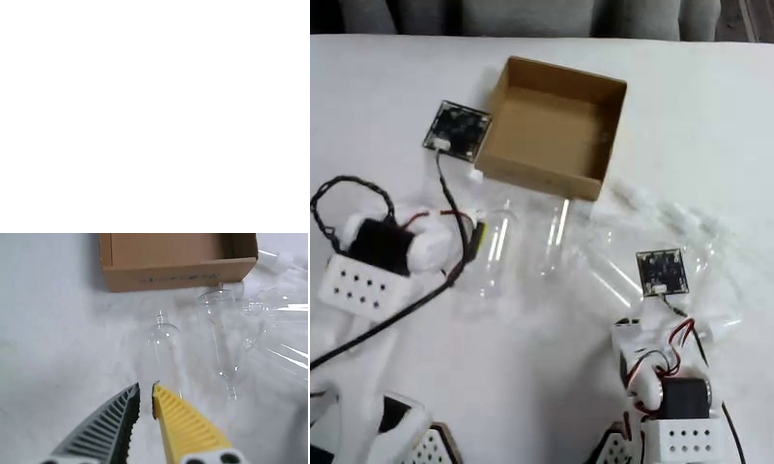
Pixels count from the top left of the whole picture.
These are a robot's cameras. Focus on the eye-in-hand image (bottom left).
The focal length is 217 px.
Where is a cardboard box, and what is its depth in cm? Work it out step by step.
Position in the image: (178, 276)
Opposite edges: (100, 262), (256, 262)
Span in the image = 256 - 100 = 156 px
True span ≈ 16.3 cm
Distance = focal length * true span / span in the image = 217 * 16.3 / 156 = 22.7 cm
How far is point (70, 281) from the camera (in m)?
0.274
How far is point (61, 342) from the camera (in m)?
0.261
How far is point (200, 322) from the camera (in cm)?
26.4
